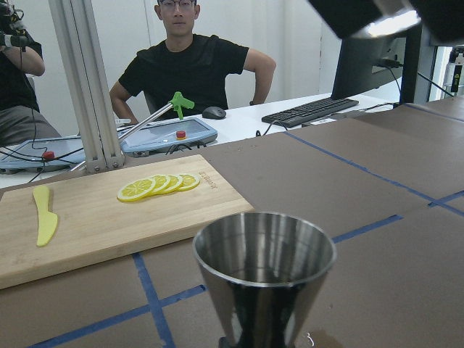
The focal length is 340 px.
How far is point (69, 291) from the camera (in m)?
0.347
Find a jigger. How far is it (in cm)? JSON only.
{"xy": [264, 262], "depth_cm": 14.7}
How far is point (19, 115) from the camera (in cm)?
134.6
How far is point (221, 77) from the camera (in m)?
1.642
